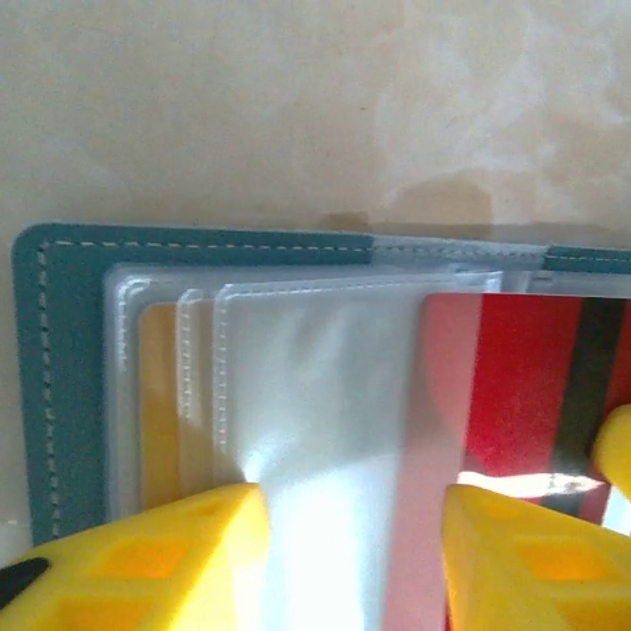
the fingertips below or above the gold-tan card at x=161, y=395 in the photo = Below.
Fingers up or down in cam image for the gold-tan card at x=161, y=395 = Up.
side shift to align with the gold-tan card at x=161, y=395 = 1.2 in left.
